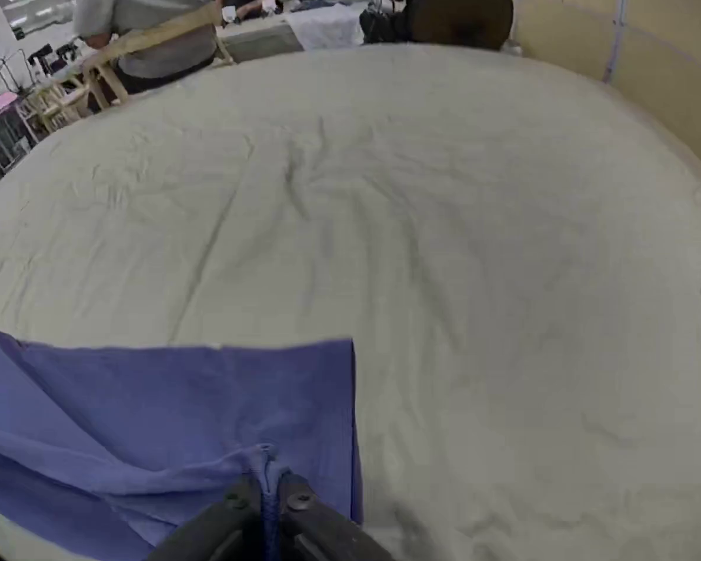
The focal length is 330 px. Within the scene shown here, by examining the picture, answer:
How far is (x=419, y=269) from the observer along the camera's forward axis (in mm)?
261

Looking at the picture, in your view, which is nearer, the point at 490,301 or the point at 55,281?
the point at 490,301

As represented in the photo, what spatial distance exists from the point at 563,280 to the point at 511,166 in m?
0.171

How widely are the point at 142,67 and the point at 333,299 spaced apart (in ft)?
4.057

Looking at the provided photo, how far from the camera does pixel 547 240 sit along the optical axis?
28.0cm

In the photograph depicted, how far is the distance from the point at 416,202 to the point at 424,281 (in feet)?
0.322

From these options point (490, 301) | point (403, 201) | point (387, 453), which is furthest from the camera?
point (403, 201)

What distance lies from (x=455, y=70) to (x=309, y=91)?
13.20 inches

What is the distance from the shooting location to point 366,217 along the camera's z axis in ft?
1.001

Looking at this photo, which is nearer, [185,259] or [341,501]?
[341,501]

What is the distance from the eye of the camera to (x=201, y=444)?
165 mm

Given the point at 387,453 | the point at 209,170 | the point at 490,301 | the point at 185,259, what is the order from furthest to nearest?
the point at 209,170 → the point at 185,259 → the point at 490,301 → the point at 387,453

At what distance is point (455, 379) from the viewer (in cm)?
20.1

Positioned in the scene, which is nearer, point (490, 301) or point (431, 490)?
point (431, 490)

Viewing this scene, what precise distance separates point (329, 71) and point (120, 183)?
0.490 meters

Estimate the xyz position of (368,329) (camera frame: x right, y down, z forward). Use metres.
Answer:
(0.013, 0.033, 0.228)

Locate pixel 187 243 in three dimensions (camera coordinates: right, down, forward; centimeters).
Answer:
(-15.8, -4.0, 30.1)

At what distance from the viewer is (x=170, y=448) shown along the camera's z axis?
162mm

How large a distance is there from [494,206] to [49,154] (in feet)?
3.612

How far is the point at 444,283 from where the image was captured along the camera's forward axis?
0.251m

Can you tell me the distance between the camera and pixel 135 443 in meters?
0.163

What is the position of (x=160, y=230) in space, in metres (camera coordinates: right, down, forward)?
(-0.202, -0.060, 0.320)

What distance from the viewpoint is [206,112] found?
0.559 m
